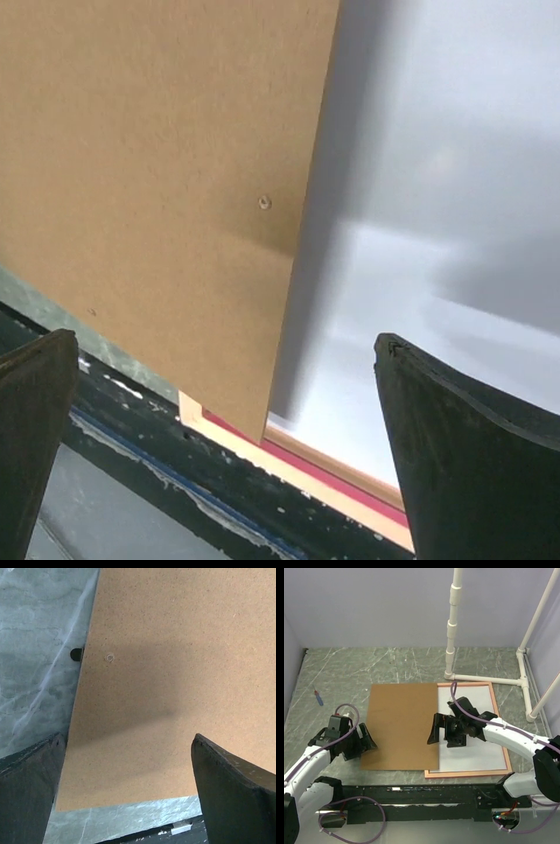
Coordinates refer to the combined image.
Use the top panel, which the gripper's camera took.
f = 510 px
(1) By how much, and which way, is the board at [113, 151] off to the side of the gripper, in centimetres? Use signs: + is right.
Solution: -4.8
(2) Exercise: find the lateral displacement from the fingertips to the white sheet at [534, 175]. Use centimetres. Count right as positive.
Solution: 8.5
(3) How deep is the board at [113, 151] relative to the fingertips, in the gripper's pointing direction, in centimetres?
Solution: 9.1
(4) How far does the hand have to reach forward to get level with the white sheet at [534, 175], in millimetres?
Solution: 29
